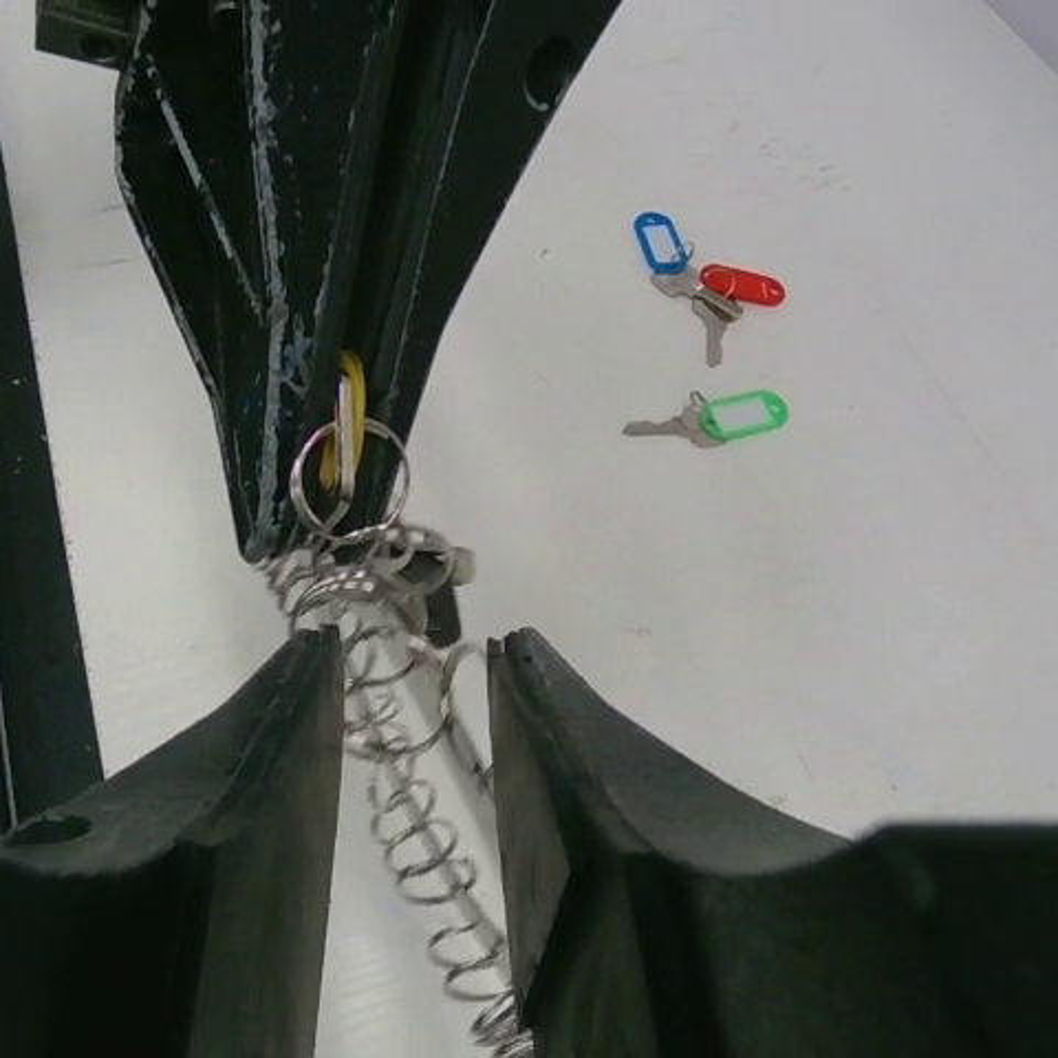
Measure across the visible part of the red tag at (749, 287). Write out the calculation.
Actual span ≈ 4.7 cm
Edges: (699, 276), (783, 295)
Span in the image = √((783 − 699)² + (295 − 276)²) = 86 px
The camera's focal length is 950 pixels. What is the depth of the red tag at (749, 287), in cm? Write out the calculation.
Depth = focal length × actual span ÷ span in the image = 950 × 4.7 ÷ 86 = 51.9 cm
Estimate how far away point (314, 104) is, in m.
0.129
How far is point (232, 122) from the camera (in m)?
0.154
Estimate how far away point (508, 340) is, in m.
0.487
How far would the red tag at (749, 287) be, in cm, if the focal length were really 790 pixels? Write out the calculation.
Depth = focal length × actual span ÷ span in the image = 790 × 4.7 ÷ 86 = 43.2 cm
